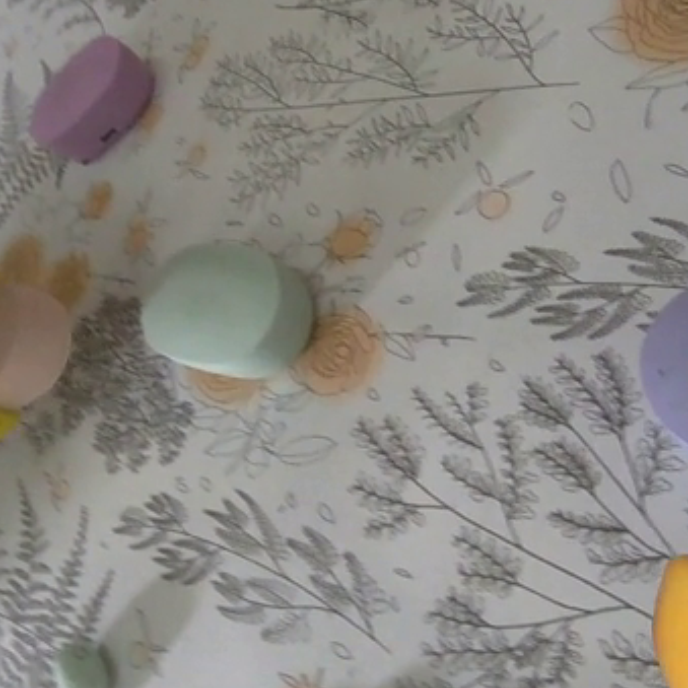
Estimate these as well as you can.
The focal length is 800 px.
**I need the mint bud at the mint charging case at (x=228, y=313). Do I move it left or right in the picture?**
right

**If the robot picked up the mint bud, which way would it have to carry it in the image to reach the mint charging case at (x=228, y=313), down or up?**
up

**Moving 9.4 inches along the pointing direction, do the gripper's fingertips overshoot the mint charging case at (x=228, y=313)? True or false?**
True

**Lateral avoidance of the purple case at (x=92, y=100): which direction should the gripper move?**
right

